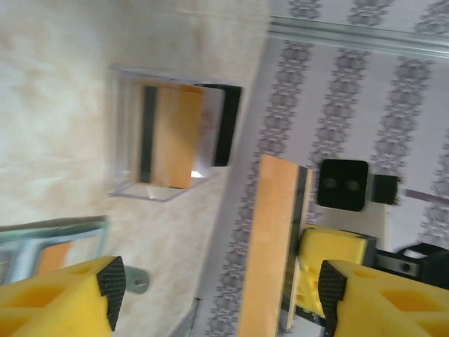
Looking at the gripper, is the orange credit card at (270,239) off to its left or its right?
right
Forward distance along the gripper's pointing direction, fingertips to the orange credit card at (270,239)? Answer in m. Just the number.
0.02
